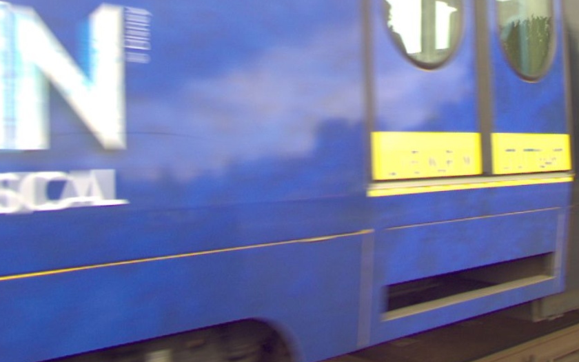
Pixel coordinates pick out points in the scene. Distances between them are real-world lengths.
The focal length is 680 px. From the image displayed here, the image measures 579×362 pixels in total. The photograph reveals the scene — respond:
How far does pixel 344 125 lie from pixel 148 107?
77 cm

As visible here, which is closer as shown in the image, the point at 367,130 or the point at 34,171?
the point at 34,171

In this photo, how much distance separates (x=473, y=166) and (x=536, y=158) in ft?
1.59

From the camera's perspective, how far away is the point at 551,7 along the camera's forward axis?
3273mm

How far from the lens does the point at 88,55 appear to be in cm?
183

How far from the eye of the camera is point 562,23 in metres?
3.32

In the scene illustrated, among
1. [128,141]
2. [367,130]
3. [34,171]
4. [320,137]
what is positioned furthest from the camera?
[367,130]

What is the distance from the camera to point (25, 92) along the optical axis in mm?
1748

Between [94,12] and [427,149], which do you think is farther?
[427,149]

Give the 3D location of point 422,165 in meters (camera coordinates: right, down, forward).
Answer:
(0.53, -0.06, 2.73)

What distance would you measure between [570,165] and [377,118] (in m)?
1.31

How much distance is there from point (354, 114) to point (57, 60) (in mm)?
1102

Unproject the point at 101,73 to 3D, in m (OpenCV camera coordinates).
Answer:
(-0.50, -0.28, 1.83)

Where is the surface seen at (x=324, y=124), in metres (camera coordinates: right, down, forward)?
(0.13, -0.19, 2.41)

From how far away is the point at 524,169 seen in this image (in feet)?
10.3

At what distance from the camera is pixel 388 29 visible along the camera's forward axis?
252 centimetres

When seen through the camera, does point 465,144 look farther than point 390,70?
Yes

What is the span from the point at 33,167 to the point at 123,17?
1.51 feet

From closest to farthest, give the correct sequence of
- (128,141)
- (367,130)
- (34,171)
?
(34,171), (128,141), (367,130)

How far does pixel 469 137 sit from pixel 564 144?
737 millimetres

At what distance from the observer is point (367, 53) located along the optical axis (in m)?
2.50

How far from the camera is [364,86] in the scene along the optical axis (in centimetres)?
254

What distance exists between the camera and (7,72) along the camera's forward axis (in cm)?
170
